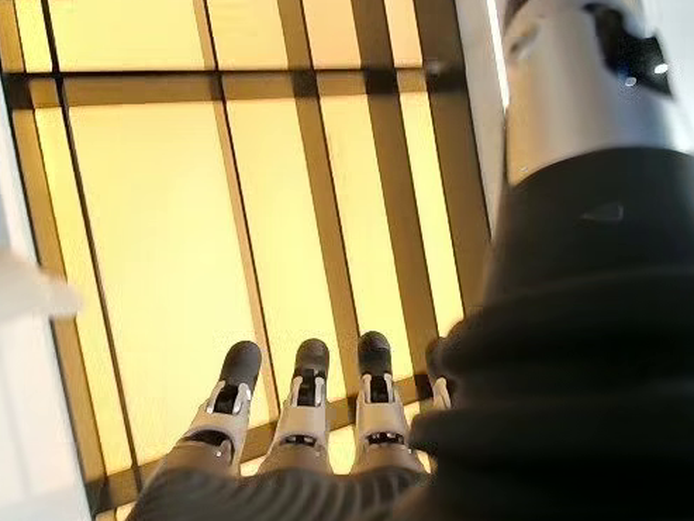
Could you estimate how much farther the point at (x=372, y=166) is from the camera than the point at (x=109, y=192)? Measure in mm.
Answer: 166 mm
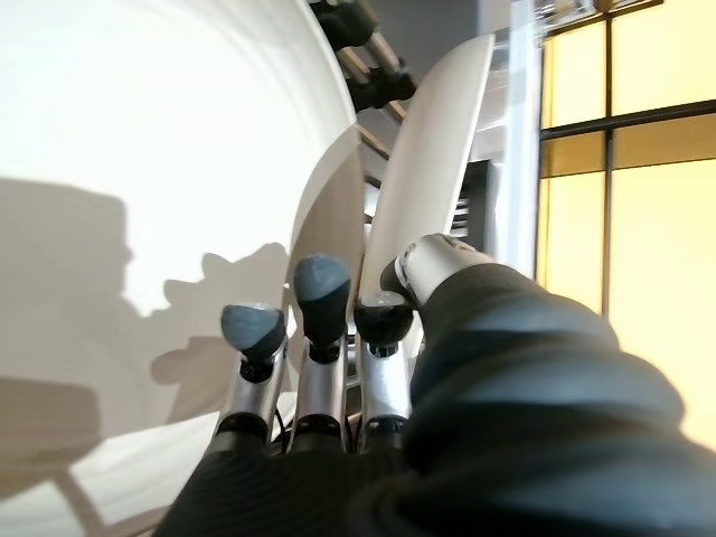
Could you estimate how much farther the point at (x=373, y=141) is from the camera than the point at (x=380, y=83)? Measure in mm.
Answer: 77 mm
